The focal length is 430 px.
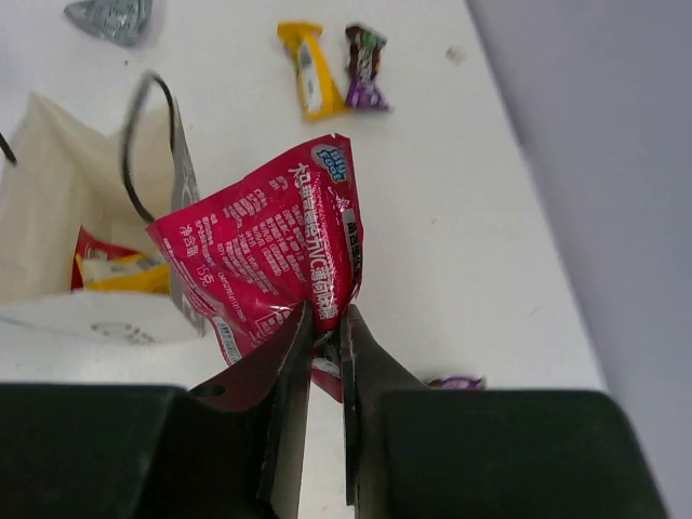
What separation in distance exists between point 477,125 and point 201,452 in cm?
62.4

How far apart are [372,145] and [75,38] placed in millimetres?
364

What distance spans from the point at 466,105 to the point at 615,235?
0.861 ft

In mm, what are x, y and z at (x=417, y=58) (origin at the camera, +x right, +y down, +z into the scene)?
(101, -293, 596)

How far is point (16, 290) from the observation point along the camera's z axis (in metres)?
0.242

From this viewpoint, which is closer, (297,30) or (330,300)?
(330,300)

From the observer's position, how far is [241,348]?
16.3cm

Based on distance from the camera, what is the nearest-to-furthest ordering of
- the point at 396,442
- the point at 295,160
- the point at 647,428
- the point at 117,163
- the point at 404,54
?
1. the point at 396,442
2. the point at 295,160
3. the point at 117,163
4. the point at 647,428
5. the point at 404,54

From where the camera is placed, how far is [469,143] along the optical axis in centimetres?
58.4

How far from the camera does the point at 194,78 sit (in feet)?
1.649

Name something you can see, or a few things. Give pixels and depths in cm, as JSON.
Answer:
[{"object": "red snack", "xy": [271, 255], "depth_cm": 14.3}, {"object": "bag", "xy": [53, 161], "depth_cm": 26.9}, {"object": "yellow packet", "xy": [120, 277], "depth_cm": 35.5}]

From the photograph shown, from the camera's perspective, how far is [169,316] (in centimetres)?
27.8

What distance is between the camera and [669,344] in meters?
0.464

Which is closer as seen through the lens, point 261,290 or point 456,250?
point 261,290

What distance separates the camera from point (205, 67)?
0.510 m

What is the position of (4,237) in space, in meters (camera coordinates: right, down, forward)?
(-0.188, -0.016, 0.230)

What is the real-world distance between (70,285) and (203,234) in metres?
0.248

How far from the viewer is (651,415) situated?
50.1cm
